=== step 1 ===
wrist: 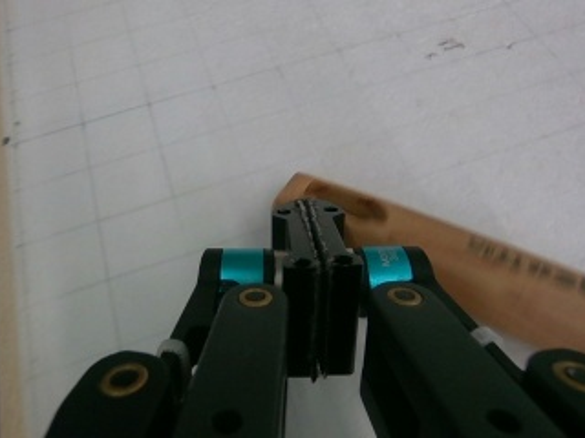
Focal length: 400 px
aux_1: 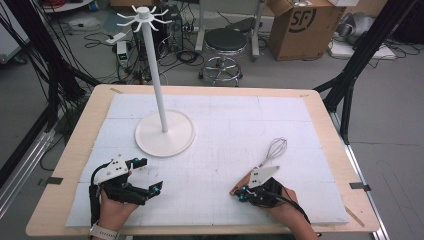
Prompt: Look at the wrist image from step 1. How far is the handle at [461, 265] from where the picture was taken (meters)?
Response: The handle at [461, 265] sits about 0.096 m away.

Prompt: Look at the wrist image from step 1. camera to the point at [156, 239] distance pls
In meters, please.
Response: 0.115 m or so.

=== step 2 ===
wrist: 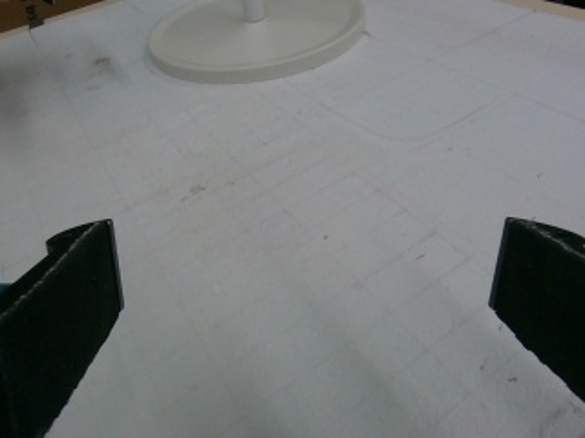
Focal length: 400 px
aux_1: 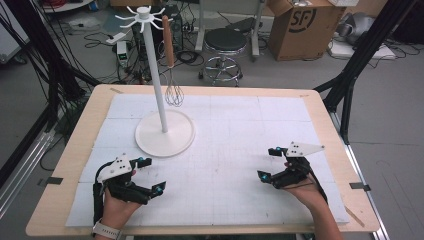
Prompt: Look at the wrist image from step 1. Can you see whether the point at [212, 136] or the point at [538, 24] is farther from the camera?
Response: The point at [538, 24] is the farther one.

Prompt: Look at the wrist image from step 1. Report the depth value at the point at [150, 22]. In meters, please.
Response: Maybe 0.153 m.

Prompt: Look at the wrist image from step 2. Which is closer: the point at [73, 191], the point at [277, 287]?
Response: The closer one is the point at [277, 287].

